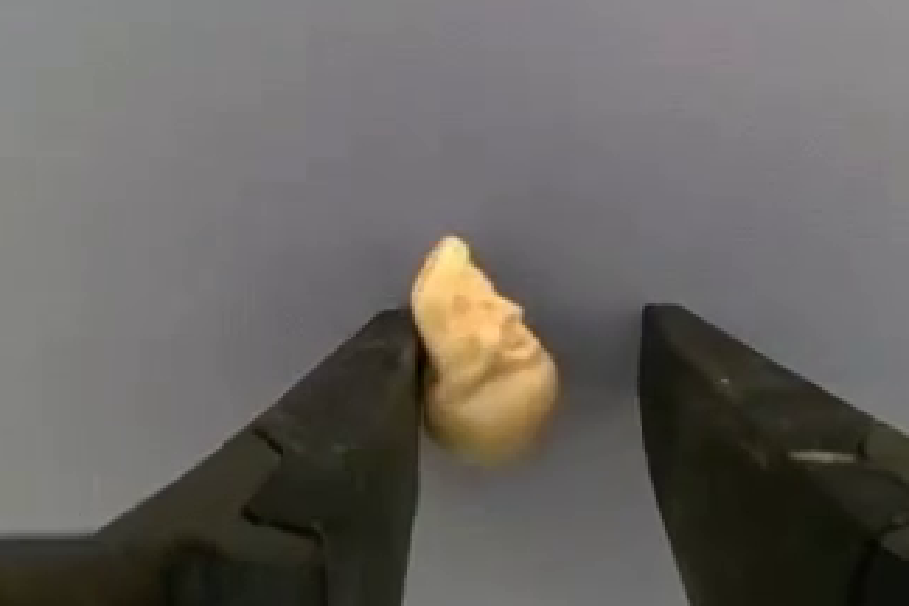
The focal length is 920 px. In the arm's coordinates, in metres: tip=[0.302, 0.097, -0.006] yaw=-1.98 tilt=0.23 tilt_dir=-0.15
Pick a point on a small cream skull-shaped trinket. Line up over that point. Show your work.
Small cream skull-shaped trinket: at (483, 354)
Spot straight below the gripper: (525, 361)
Error right in the picture: about -0.005 m
Error up in the picture: about 0.003 m
Picture right, in the arm's axes = (cos(yaw), sin(yaw)) = (cos(-1.98), sin(-1.98)) = (-0.398, -0.917)
Picture up, in the arm's axes = (-sin(yaw), cos(yaw)) = (0.917, -0.398)
Move = error right * picture right + error up * picture up = -0.005 * (-0.398, -0.917) + 0.003 * (0.917, -0.398) = (0.005, 0.003) m
New position = tip + move = (0.302, 0.097) + (0.005, 0.003) = (0.307, 0.100) m
Length of the move = sqrt(0.005^2 + 0.003^2) = 0.006 m
Lined up before moving (within 0.02 m)? 0.006 < 0.02, so yes
